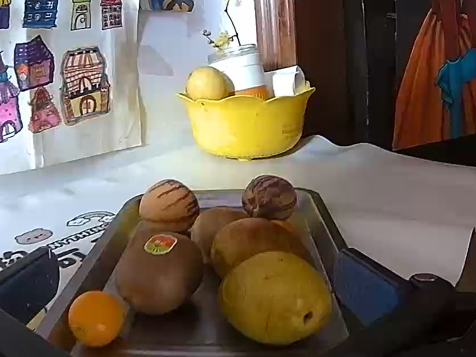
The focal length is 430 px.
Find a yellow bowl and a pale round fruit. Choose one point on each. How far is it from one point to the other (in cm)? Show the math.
Yellow bowl: at (246, 120), depth ≈ 57.9 cm
Pale round fruit: at (207, 83), depth ≈ 57.5 cm
Difference in the image plane ≈ 7.3 cm
Depth difference = 57.9 − 57.5 = 0.4 cm
Total distance = √(difference in the image plane² + depth difference²) = √(7.3² + 0.4²) = 7.3 cm
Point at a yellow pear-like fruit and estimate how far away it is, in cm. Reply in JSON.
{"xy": [274, 298], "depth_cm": 21.0}
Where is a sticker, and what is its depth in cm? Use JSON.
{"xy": [160, 243], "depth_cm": 26.6}
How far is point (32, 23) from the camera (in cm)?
50.2
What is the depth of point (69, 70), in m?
0.554
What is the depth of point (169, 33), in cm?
68.2
